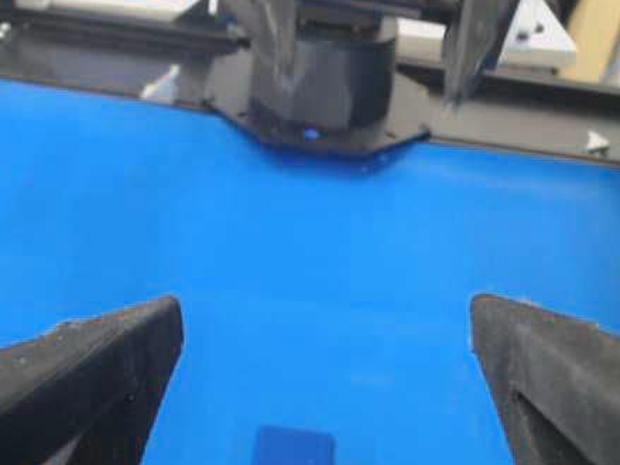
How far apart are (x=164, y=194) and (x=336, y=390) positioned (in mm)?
221

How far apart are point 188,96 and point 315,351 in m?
0.325

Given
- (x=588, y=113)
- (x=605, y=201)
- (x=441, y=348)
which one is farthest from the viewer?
(x=588, y=113)

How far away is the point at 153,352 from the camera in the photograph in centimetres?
14.4

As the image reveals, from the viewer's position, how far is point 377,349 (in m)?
0.572

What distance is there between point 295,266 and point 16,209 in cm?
19.5

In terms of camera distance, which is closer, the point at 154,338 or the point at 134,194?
the point at 154,338

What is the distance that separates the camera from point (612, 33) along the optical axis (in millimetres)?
2086

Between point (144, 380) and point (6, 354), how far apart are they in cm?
2.9

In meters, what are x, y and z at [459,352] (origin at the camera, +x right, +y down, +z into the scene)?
(0.095, 0.077, 0.581)

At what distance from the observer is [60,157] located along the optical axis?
0.698 metres

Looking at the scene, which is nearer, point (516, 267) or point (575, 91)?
point (516, 267)

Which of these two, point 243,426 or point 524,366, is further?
point 243,426

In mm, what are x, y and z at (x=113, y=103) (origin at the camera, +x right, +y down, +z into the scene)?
(-163, -107, 777)

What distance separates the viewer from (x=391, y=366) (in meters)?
0.562

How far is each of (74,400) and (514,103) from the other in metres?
0.826

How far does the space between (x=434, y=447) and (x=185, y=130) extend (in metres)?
0.361

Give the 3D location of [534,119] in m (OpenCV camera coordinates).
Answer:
(0.213, -0.108, 0.872)

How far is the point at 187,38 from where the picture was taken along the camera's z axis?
2.885 feet

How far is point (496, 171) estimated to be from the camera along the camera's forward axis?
77.6 centimetres

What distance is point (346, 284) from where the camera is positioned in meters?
0.622

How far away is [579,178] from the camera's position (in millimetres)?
787

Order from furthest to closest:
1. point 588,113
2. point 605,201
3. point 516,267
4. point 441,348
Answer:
point 588,113 → point 605,201 → point 516,267 → point 441,348
